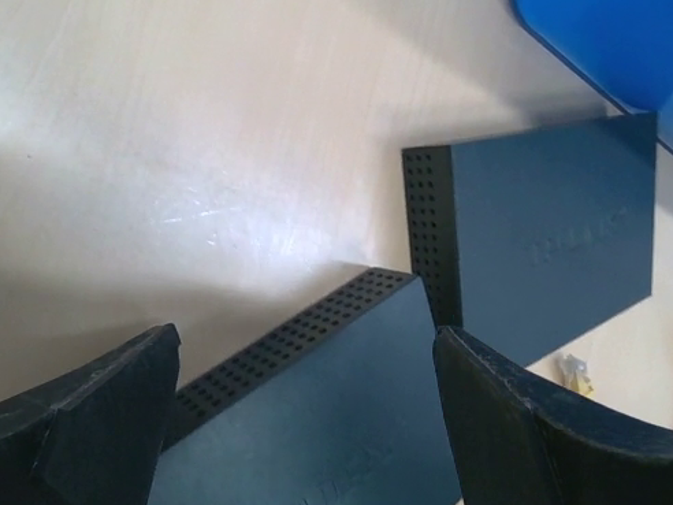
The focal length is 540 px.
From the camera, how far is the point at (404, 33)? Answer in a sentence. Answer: That's 20.0 cm.
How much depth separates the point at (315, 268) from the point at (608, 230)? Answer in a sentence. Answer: Depth difference is 7.1 cm.
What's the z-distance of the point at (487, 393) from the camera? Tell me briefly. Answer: Approximately 10.1 cm.
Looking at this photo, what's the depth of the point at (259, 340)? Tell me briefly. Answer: Close to 17.2 cm.
